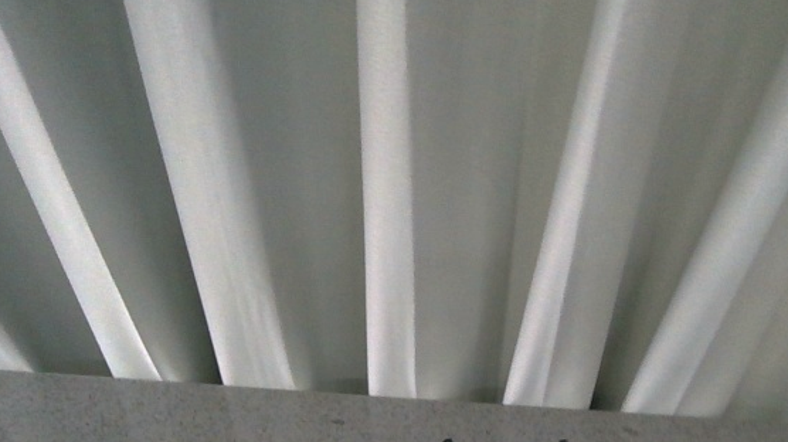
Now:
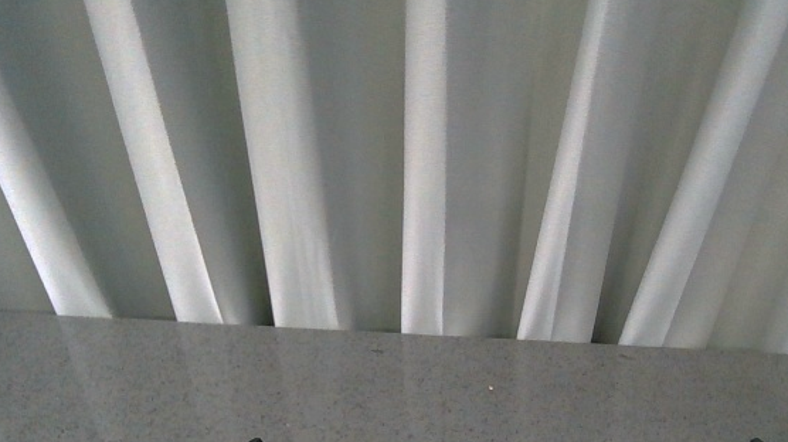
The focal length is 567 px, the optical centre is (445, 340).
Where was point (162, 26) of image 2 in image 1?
[44, 39]
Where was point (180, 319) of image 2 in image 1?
[115, 375]
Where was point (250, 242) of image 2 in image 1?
[187, 291]
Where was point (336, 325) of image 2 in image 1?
[292, 385]
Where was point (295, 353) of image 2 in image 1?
[241, 424]
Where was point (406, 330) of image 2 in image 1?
[373, 392]
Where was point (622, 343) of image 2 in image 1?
[626, 410]
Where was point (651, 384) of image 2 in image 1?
out of view
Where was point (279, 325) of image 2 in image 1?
[227, 383]
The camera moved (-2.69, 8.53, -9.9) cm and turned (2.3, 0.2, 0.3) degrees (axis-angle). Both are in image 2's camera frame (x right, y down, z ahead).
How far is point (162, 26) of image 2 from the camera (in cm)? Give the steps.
Match in image 1: (44, 39)
Lens distortion: small
Corrected for the turn = (44, 39) rotated by (-2.3, -0.2, -0.3) degrees = (48, 69)
Disparity in x = 48 − 162 = -114 px
Pixels from centre = 48 − 445 = -397 px
Depth = (focal length × move right − pixels from centre × move ahead) ÷ disparity = (567 × (-2.69) − (-397) × (-9.9)) ÷ (-114) = (-1525.23 − 3930.3) ÷ (-114) = -5455.53 ÷ (-114) = 47.9 cm
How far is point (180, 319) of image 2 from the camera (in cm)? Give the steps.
Match in image 1: (115, 375)
Lens distortion: small
Corrected for the turn = (115, 375) rotated by (-2.3, -0.2, -0.3) degrees = (111, 400)
Disparity in y = 400 − 319 = 81 px
Pixels from centre = 400 − 340 = 60 px
Depth = (focal length × move down − pixels from centre × move ahead) ÷ disparity = (567 × 8.53 − 60 × (-9.9)) ÷ 81 = (4836.51 − (-594)) ÷ 81 = 5430.51 ÷ 81 = 67.0 cm
